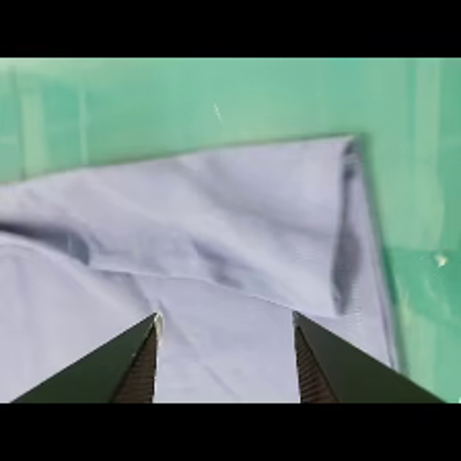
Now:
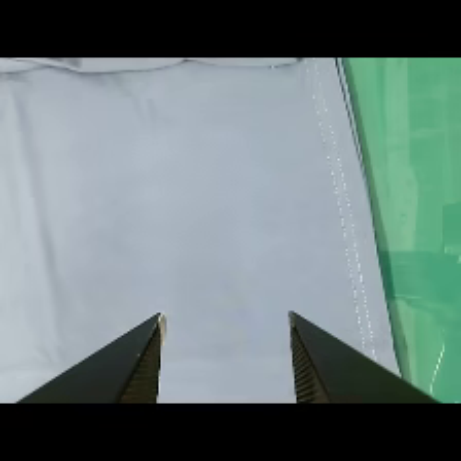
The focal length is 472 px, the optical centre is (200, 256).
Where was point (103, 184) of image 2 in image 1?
hidden
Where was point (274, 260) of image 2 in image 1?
out of view
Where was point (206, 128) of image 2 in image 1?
[234, 348]
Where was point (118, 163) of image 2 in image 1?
hidden
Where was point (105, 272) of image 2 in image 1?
out of view
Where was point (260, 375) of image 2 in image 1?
out of view
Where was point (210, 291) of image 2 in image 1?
out of view
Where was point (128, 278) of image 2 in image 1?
out of view
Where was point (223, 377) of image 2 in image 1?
out of view
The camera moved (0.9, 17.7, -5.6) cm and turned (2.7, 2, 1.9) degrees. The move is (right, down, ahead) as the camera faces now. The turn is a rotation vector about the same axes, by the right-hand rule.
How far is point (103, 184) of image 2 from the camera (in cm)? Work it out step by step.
In image 1: hidden, so can't triangulate
Depth by eye: about 41.6 cm
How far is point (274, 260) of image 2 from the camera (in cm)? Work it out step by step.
In image 1: out of view, so can't triangulate
Depth by eye: about 35.5 cm
